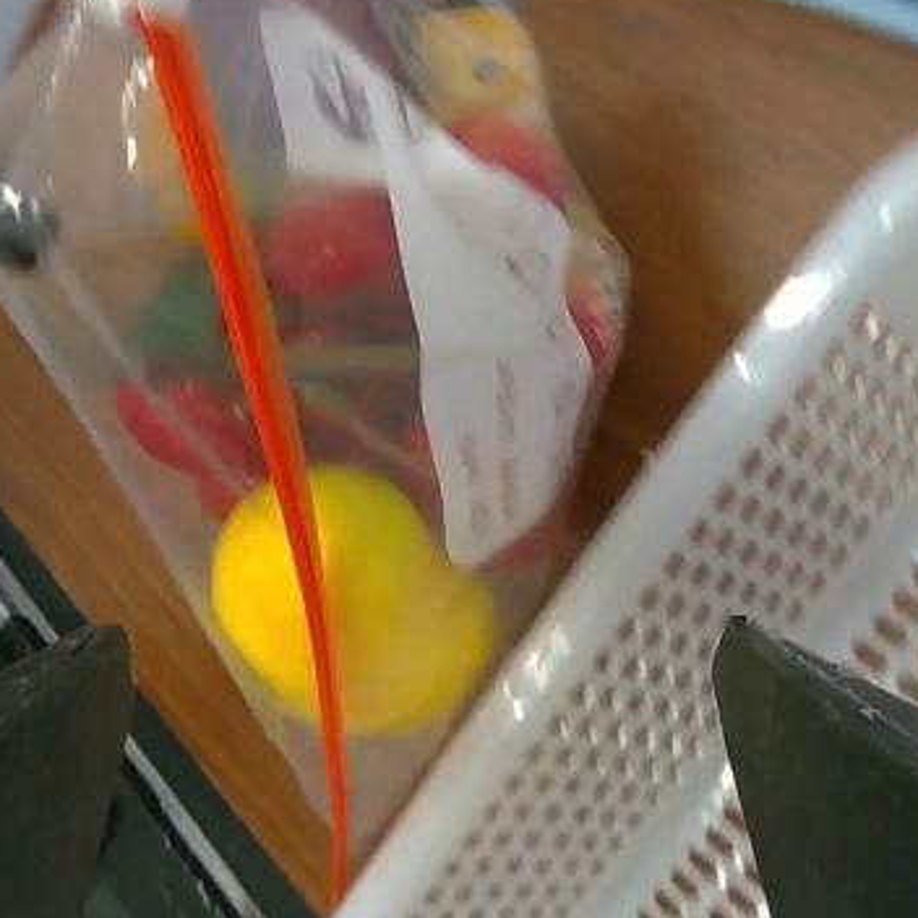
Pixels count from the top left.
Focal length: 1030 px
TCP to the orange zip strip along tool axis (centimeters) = 6
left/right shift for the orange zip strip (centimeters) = 3 to the left
